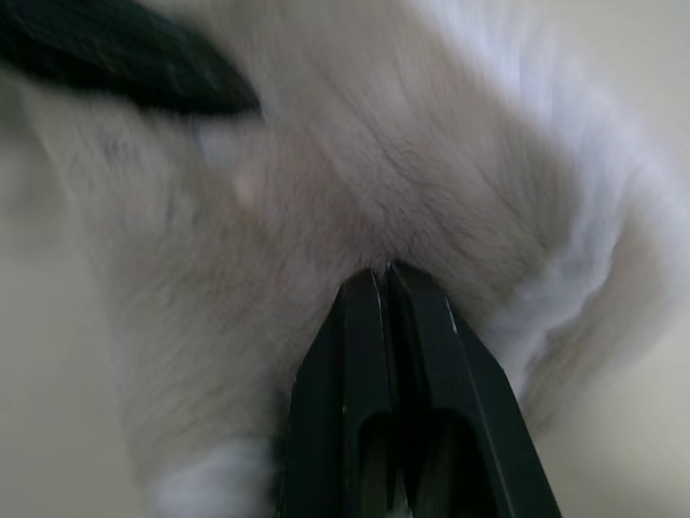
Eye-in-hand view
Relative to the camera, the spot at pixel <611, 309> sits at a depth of eight centimetres.
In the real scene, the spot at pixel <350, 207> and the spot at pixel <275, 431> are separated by five centimetres, point to point.
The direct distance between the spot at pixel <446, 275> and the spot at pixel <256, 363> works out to four centimetres.
